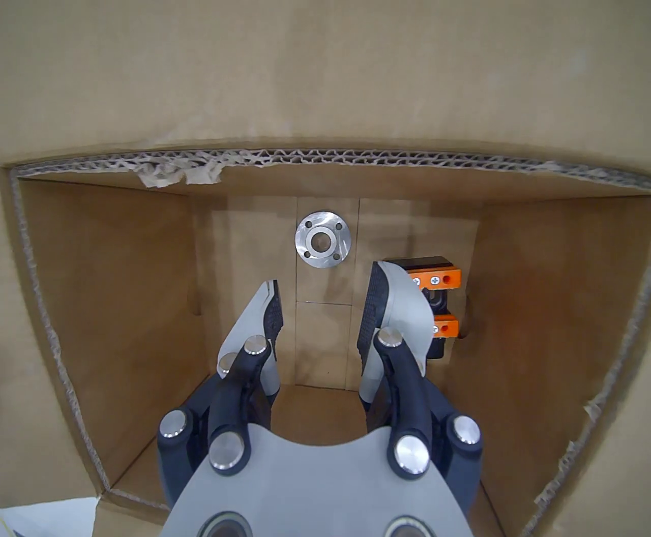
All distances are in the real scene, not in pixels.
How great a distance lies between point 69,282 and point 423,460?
0.202 metres

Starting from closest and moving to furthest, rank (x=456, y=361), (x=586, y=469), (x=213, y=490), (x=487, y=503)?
1. (x=213, y=490)
2. (x=586, y=469)
3. (x=487, y=503)
4. (x=456, y=361)

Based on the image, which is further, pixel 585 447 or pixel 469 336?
pixel 469 336

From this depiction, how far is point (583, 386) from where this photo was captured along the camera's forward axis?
123 mm

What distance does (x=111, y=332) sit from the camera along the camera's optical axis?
17.8 centimetres

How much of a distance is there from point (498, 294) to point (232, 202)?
26.2cm

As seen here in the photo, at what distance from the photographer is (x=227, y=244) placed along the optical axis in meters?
0.270

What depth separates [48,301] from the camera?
0.134 meters

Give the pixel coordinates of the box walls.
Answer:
[102,305]

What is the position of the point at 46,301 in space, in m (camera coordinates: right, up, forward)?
(-0.156, -0.014, 0.133)

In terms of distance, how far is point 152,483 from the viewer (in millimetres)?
190

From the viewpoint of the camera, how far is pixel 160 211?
21.4 cm

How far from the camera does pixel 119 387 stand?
187 mm

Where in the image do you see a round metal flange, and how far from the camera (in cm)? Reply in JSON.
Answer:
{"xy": [323, 246], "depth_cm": 25.7}

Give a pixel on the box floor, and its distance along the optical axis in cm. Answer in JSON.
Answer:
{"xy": [320, 336], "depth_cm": 28.7}

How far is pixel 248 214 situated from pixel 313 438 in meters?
0.231

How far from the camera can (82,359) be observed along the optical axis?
157mm

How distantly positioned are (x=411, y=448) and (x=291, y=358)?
0.816 feet

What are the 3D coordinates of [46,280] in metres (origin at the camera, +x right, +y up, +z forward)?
(-0.154, -0.002, 0.132)

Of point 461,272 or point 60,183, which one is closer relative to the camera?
point 60,183
